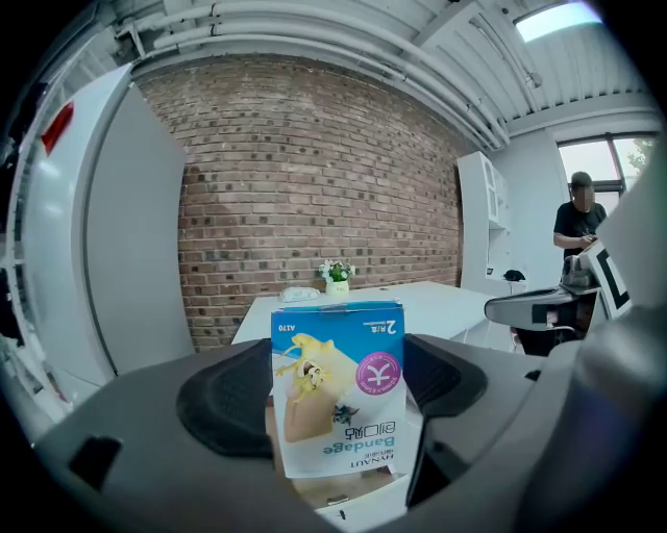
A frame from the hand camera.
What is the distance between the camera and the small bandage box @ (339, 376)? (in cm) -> 7.4 cm
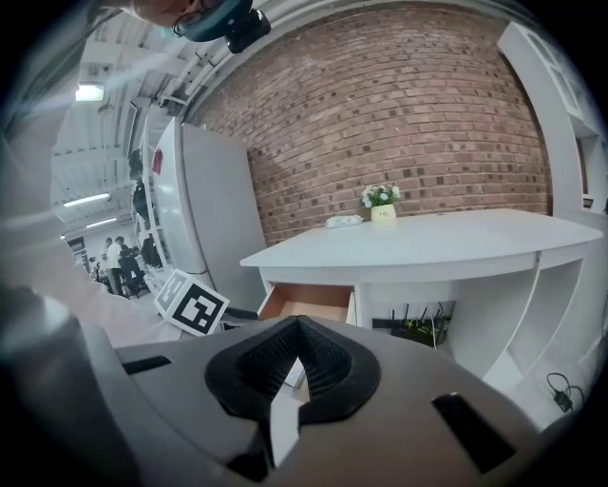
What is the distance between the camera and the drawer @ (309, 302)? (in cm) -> 50.0 cm
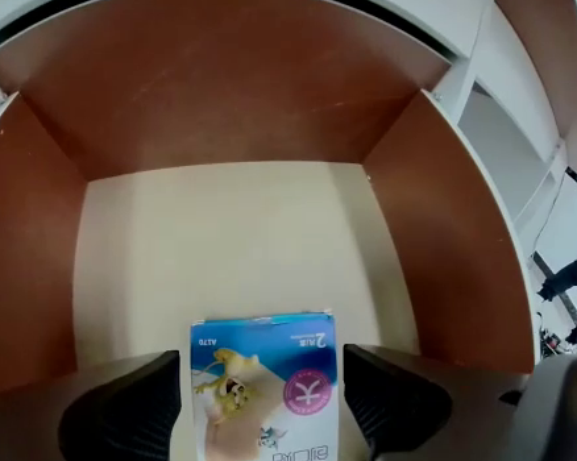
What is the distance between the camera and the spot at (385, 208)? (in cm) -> 20.1 cm
